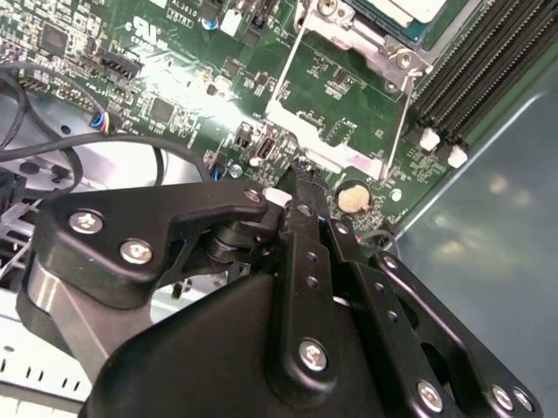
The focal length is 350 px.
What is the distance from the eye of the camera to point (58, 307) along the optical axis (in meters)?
0.07

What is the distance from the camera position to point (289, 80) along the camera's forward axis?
17.9 cm

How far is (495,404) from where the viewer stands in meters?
0.08

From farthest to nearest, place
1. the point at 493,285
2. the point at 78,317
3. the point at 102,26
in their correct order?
the point at 493,285, the point at 102,26, the point at 78,317

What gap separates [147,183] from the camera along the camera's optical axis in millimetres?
228

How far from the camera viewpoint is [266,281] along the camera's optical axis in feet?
0.28

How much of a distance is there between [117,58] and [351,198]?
14.9 centimetres

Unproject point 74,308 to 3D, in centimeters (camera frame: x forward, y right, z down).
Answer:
(6.4, -3.8, 1.9)

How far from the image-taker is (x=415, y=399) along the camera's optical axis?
63 mm

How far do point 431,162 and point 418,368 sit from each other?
16.0 cm

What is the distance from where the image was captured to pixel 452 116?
18.5 centimetres

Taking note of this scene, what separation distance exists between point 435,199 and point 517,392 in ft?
0.47

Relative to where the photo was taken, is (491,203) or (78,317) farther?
(491,203)

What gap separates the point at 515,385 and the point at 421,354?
1.23 inches

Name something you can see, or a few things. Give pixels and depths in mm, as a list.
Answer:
- cpu cover (354,39): 163 mm
- little round coin battery (352,198): 213 mm

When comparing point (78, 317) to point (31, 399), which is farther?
point (31, 399)

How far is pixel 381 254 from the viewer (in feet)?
0.40

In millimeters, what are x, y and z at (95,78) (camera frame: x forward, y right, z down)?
(179, -95, -67)
